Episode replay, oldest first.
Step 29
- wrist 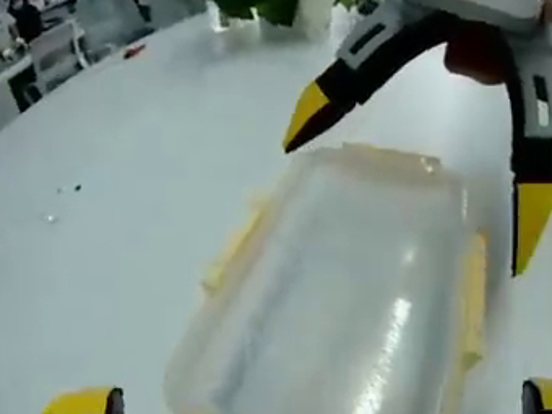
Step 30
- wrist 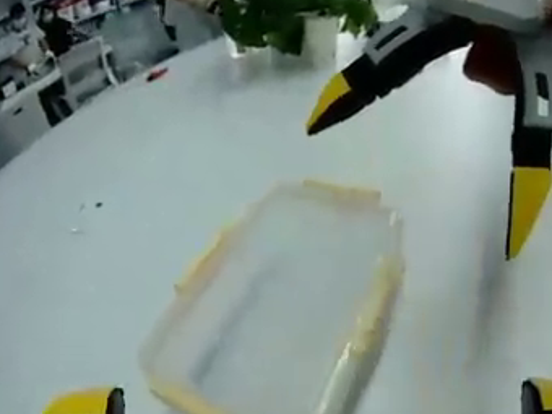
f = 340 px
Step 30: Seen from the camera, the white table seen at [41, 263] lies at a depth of 14 in.
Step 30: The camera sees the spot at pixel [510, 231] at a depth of 6 in.
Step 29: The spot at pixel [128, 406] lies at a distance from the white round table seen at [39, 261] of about 8 in.
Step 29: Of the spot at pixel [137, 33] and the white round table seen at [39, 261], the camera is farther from the spot at pixel [137, 33].
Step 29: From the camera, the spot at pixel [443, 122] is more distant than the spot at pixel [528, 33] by 9 in.
